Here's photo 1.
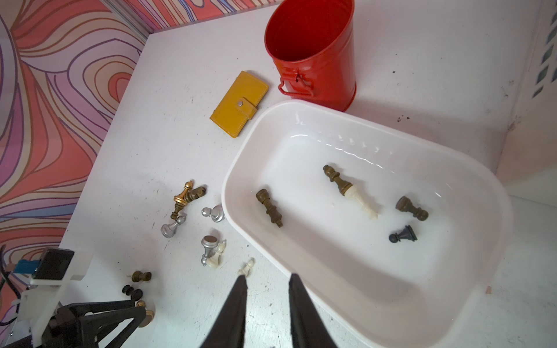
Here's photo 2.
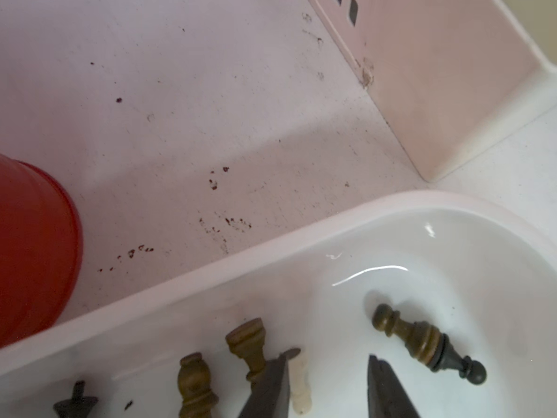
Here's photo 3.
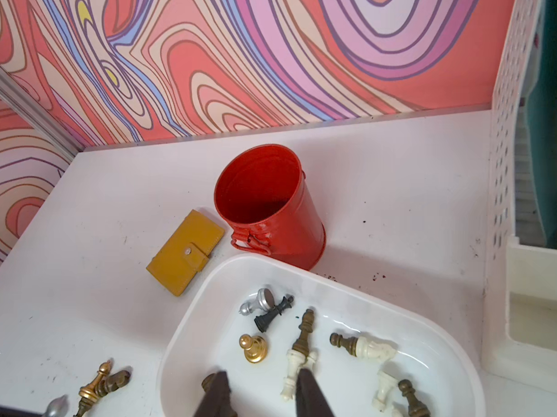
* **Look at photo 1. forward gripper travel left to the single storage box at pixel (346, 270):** 9.5 cm
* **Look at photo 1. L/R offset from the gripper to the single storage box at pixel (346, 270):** 9.0 cm right
